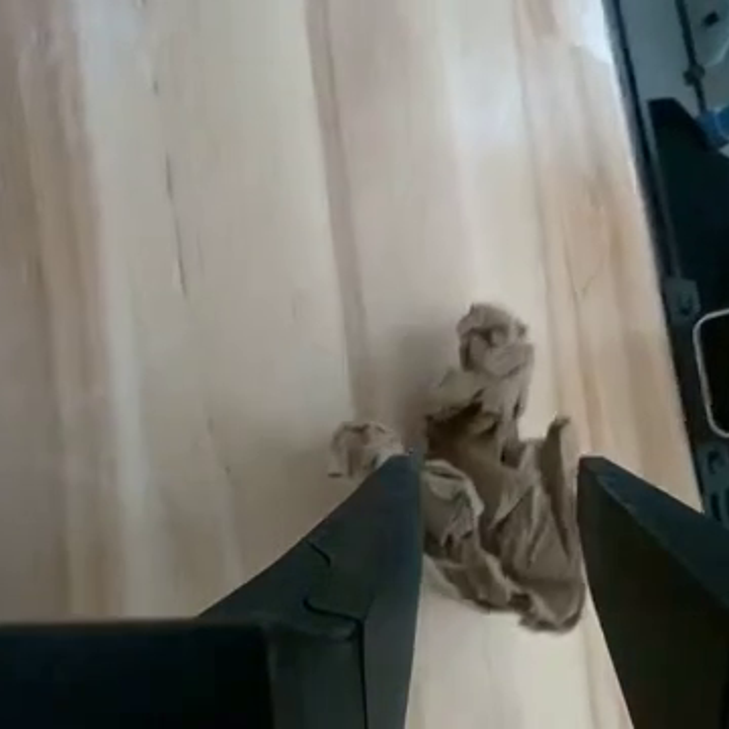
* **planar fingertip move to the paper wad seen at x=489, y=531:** left 0.00 metres and down 0.02 metres
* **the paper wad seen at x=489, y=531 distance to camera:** 0.13 metres
